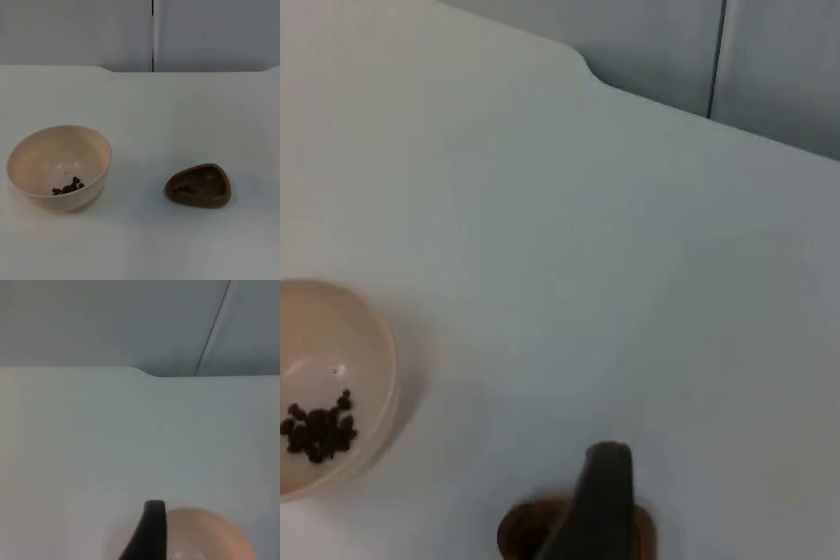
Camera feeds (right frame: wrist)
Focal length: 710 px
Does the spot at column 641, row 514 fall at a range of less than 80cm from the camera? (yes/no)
yes

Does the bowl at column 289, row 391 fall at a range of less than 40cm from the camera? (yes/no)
no

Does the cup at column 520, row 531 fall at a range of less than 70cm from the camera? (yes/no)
yes

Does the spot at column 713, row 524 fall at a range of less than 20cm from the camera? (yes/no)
no

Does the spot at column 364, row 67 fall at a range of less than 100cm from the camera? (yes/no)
yes

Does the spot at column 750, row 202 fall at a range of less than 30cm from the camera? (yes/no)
no

